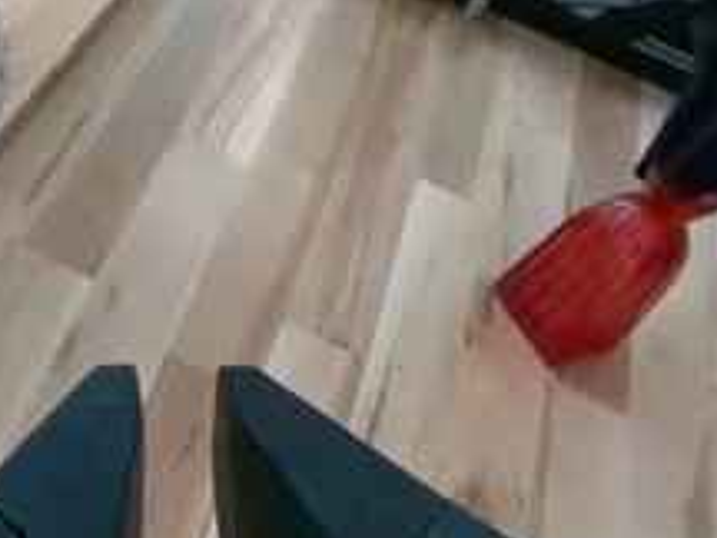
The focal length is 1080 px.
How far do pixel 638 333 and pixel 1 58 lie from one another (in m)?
0.376

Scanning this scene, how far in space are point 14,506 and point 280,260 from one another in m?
0.477

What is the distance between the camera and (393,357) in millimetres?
540

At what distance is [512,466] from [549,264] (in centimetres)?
10.7

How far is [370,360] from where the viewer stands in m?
0.531

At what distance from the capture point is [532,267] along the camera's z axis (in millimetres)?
585

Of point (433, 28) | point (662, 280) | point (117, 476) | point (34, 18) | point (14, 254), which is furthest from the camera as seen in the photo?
point (433, 28)

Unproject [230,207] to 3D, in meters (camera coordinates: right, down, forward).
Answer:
(-0.067, -0.032, 0.556)

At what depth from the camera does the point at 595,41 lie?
2.596 feet

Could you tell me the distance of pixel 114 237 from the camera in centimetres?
50.9

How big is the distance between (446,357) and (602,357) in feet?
0.309

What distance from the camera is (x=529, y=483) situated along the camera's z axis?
527 mm

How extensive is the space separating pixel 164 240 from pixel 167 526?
0.150 m

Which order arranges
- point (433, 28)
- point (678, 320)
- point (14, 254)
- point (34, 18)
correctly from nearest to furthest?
point (14, 254) < point (34, 18) < point (678, 320) < point (433, 28)

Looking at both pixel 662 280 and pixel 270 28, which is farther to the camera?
pixel 270 28

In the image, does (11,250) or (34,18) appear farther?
(34,18)

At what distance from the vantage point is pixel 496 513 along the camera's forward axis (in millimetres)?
509

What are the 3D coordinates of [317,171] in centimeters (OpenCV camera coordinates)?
(-2.5, -5.4, 60.1)

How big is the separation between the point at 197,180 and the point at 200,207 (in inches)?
0.73

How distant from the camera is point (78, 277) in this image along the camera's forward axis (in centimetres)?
48.5

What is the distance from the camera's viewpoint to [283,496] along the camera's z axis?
0.269 ft

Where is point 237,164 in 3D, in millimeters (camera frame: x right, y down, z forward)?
(-66, -56, 578)

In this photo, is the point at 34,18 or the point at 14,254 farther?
the point at 34,18
